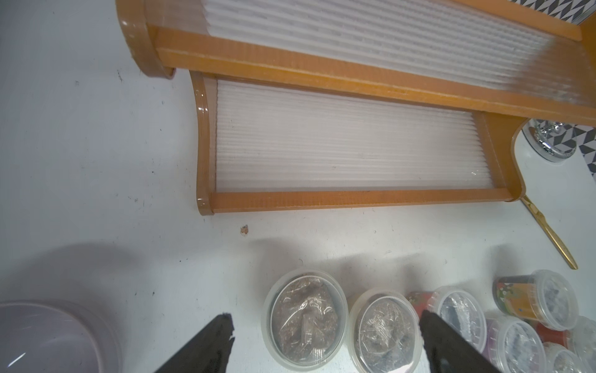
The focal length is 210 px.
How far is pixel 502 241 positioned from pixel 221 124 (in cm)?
47.8

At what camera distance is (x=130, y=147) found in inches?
9.46

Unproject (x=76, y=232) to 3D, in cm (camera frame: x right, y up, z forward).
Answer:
(-23.9, -3.0, 20.6)

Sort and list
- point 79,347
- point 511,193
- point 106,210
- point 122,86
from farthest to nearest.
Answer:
point 511,193, point 122,86, point 106,210, point 79,347

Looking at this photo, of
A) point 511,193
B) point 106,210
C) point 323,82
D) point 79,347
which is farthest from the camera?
point 511,193

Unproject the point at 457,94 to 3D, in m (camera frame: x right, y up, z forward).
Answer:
(0.113, 0.081, 0.169)

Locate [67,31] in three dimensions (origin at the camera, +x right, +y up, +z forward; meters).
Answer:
(-0.305, 0.193, 0.257)

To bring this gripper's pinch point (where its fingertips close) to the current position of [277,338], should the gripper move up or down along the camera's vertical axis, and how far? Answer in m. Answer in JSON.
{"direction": "down", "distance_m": 0.062}

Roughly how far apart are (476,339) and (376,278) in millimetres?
119

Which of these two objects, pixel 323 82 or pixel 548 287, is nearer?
pixel 323 82

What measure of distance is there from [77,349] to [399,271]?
33.8 centimetres

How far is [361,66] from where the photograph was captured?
14.9cm

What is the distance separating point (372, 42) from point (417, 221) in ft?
0.785

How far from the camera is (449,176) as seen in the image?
14.12 inches

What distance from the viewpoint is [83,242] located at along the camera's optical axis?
20.6 cm

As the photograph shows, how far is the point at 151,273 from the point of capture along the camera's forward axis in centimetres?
21.4

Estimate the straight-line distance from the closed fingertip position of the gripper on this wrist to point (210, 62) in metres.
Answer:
0.135

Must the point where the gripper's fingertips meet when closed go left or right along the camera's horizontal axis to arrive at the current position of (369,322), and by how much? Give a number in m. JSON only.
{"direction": "right", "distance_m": 0.051}

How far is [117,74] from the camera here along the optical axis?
258mm

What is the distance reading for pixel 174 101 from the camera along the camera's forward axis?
26.8 centimetres

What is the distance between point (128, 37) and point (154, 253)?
0.191 meters

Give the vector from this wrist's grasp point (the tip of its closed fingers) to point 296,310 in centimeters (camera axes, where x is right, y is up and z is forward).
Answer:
(-1.9, -4.4, 9.6)

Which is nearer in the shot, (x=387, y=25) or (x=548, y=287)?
(x=387, y=25)

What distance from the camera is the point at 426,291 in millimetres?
293

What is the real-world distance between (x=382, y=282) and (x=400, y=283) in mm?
27

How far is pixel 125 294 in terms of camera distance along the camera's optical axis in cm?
20.4
